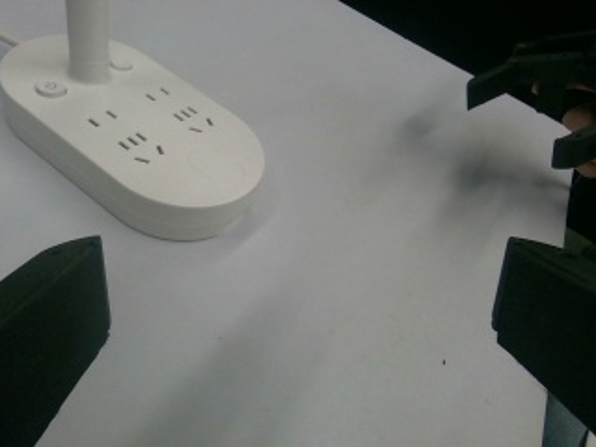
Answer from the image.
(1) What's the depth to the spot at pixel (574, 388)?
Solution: 0.075 m
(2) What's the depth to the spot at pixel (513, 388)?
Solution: 0.243 m
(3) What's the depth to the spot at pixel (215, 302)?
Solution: 0.210 m
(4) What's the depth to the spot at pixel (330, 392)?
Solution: 0.202 m
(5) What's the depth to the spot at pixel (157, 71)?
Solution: 0.269 m
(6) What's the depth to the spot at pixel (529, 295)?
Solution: 0.083 m
